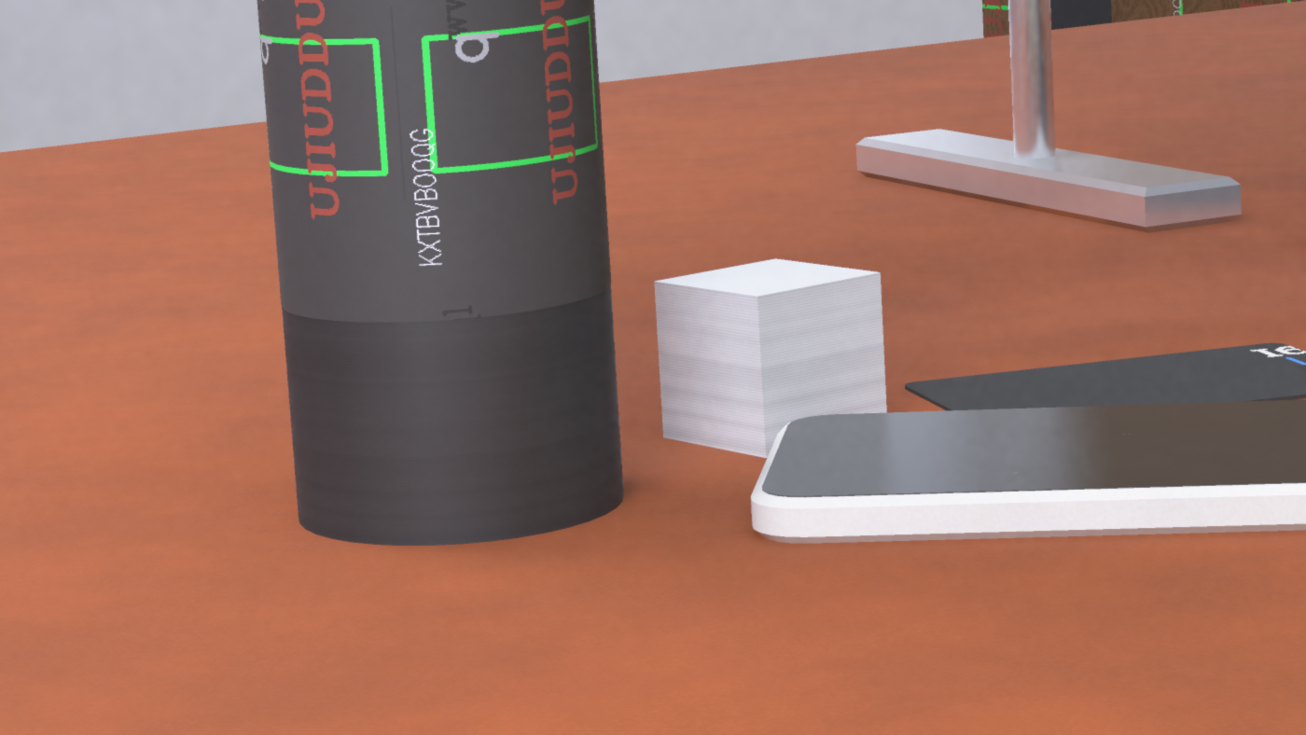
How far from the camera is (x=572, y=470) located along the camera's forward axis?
613mm

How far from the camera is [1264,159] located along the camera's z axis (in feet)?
3.391

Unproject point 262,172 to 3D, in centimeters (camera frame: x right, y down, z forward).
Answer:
(-13.0, -6.5, 114.7)

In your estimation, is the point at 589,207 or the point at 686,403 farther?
the point at 686,403

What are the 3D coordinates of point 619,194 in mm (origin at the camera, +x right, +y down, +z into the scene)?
(-10, -52, 1041)

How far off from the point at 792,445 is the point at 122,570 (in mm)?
124

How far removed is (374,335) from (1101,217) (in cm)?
36.6

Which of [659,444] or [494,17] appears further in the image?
[659,444]

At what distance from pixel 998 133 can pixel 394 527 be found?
55.9cm

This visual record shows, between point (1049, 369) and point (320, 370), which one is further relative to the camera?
point (1049, 369)

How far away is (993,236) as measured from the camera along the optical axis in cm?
91.7

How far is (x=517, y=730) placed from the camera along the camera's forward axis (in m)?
0.492

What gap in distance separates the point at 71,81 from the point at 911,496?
292.2 cm

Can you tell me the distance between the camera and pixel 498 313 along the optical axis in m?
0.600

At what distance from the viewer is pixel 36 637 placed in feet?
1.835

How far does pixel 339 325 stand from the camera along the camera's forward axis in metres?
0.604

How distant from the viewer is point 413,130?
0.592 meters

